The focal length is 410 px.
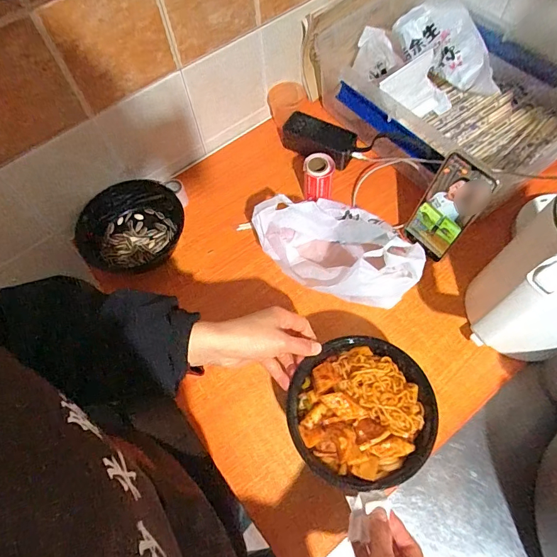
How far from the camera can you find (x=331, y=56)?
789mm

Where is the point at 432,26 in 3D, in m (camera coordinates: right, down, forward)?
(0.285, -0.466, 0.754)

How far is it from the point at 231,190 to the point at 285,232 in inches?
5.95

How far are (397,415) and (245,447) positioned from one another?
21.0cm

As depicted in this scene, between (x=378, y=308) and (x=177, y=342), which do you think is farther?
(x=378, y=308)

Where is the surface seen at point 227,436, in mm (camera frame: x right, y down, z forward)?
(-70, 217, 560)

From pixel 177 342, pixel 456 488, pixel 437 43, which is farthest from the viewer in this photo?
pixel 437 43

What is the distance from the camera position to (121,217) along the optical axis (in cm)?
72.5

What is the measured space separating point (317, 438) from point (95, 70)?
1.873ft

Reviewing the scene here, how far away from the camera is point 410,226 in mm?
652

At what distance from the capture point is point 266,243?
0.624 metres

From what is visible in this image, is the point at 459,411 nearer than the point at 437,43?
Yes

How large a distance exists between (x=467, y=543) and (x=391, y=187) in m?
0.539

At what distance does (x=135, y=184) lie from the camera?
72.3 centimetres

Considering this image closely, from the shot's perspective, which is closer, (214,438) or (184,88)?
(214,438)

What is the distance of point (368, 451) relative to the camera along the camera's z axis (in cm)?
46.2

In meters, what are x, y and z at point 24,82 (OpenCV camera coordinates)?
(-0.322, -0.249, 0.516)

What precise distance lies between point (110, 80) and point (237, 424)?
20.65 inches

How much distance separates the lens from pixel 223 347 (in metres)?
0.447

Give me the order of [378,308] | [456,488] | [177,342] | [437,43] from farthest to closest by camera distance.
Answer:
[437,43] > [378,308] > [456,488] > [177,342]

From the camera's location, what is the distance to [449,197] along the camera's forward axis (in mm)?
579

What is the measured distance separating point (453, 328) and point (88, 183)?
2.051 feet

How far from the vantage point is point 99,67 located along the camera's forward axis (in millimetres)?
567
